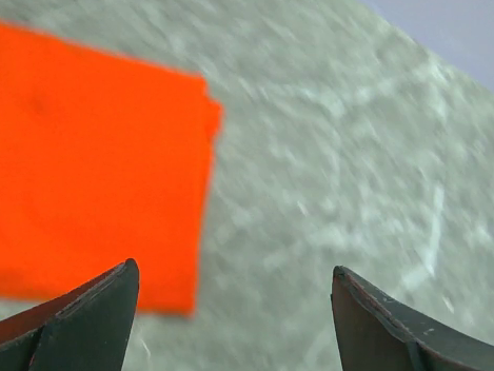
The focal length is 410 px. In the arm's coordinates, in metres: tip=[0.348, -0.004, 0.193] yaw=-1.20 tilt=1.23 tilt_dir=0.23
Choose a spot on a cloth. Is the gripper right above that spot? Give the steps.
Cloth: at (63, 154)
Going straight down, the gripper lands at: (155, 318)
Error right in the image ≈ -0.079 m
Error up in the image ≈ 0.111 m
Image right, in the arm's axes = (cos(yaw), sin(yaw)) = (cos(-1.20), sin(-1.20)) = (0.362, -0.932)
Image up, in the arm's axes = (-sin(yaw), cos(yaw)) = (0.932, 0.362)
Move = error right × image right + error up × image up = -0.079 × (0.362, -0.932) + 0.111 × (0.932, 0.362) = (0.075, 0.114) m
Goal = tip + move = (0.348, -0.004) + (0.075, 0.114) = (0.423, 0.110) m
Distance to move = √(0.075² + 0.114²) = 0.136 m
Lined up (within 0.02 m)? 0.136 ≥ 0.02, so no
